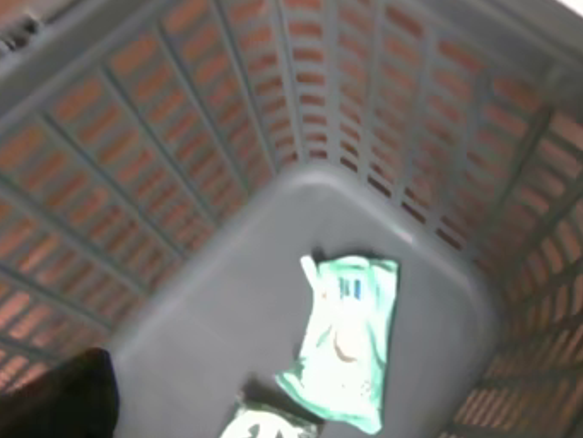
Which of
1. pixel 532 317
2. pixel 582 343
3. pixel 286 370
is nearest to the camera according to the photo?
pixel 582 343

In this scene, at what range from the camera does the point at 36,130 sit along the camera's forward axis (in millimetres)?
277

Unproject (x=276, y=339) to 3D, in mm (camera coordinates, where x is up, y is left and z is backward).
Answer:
(-92, 10, -437)

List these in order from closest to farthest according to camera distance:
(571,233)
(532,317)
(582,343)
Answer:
1. (582,343)
2. (571,233)
3. (532,317)

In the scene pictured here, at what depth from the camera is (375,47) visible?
0.311 metres

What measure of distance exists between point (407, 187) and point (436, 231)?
46mm

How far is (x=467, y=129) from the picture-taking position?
0.309 m

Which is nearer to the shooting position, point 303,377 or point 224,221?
point 303,377

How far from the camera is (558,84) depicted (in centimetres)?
23.9

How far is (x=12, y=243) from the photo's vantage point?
311 mm

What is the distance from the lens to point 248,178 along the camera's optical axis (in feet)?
1.453

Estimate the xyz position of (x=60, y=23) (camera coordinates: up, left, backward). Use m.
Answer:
(0.087, 0.101, -0.253)

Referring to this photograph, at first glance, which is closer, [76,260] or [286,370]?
[76,260]

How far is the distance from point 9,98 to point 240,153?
0.177m

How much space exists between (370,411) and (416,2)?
28.1 centimetres

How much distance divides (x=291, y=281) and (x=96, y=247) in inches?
6.01

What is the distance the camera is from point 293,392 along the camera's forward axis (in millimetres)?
419

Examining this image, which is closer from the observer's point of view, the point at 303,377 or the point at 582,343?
the point at 582,343

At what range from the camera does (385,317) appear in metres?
0.419

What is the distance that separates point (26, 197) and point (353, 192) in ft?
0.826

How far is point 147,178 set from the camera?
0.357m

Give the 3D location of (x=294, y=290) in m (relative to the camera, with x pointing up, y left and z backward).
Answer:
(-0.056, -0.004, -0.449)

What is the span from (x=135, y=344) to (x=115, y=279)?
0.237 ft
